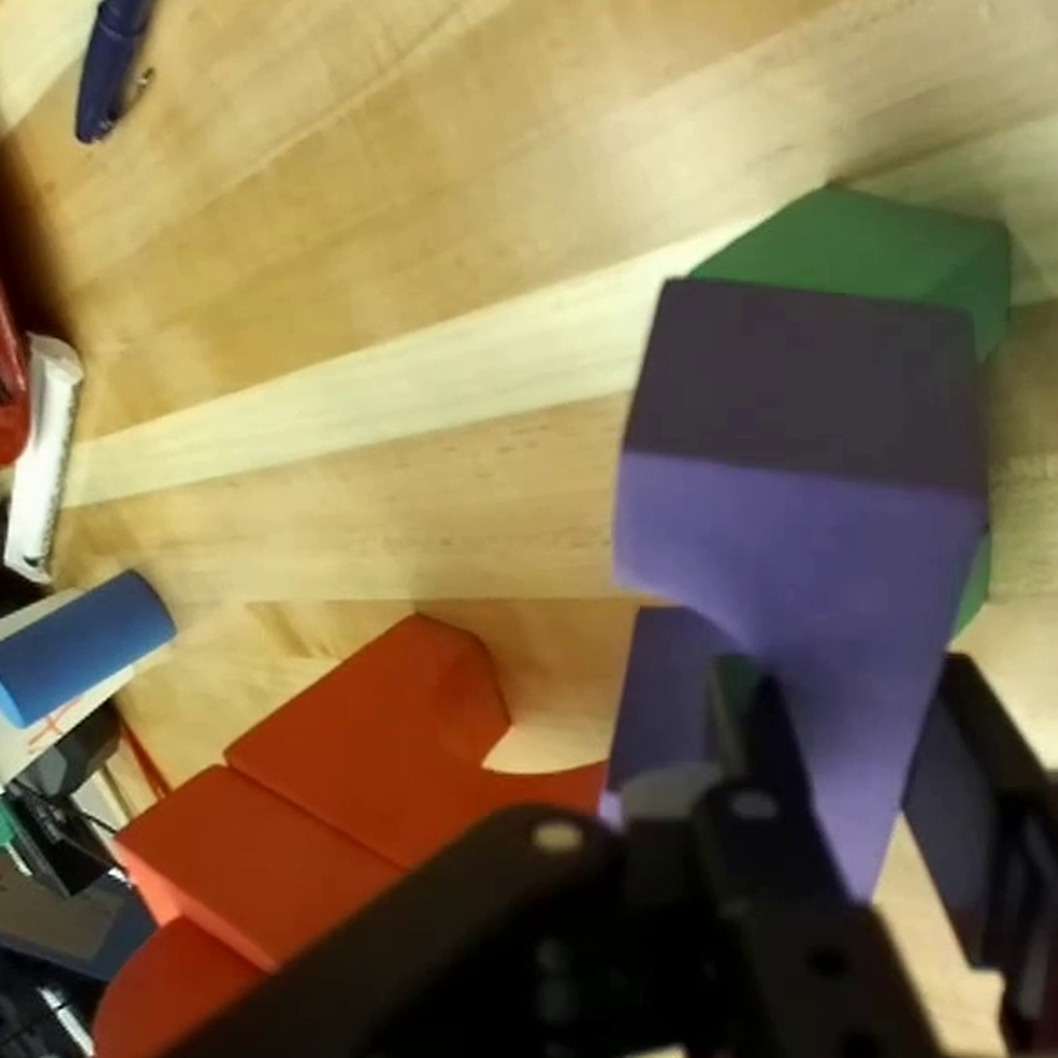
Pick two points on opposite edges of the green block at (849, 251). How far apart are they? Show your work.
Real size ≈ 4.1 cm
Opposite edges: (756, 224), (1011, 298)
Apparent size = √((1011 − 756)² + (298 − 224)²) = 266 px
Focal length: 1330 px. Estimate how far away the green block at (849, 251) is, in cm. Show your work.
Distance = focal length × real size ÷ apparent size = 1330 × 4.1 ÷ 266 = 20.5 cm
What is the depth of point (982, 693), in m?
0.155
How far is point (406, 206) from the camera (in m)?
0.303
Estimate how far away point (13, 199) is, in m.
0.460
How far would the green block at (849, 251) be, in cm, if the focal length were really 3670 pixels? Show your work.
Distance = focal length × real size ÷ apparent size = 3670 × 4.1 ÷ 266 = 56.6 cm
